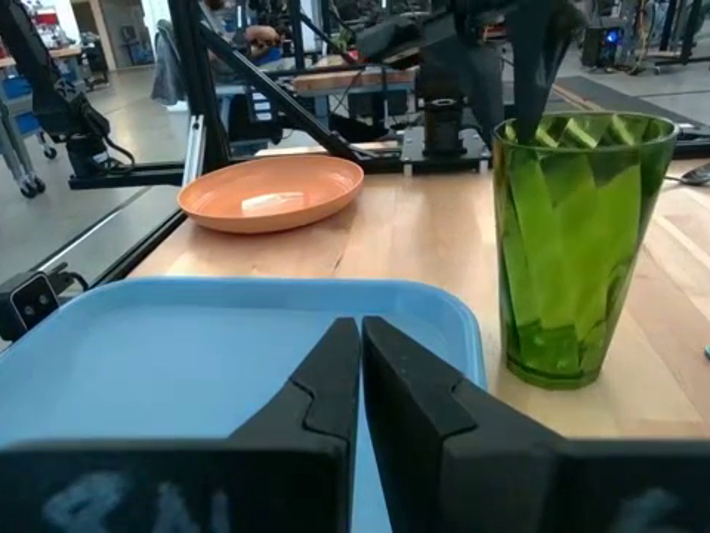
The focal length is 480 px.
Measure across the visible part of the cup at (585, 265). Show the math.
Real size ≈ 17.0 cm
Edge pixels: (585, 113), (585, 384)
Apparent size = 384 − 113 = 271 px
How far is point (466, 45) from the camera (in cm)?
29.3
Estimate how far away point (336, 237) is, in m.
0.55
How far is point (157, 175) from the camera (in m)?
0.83
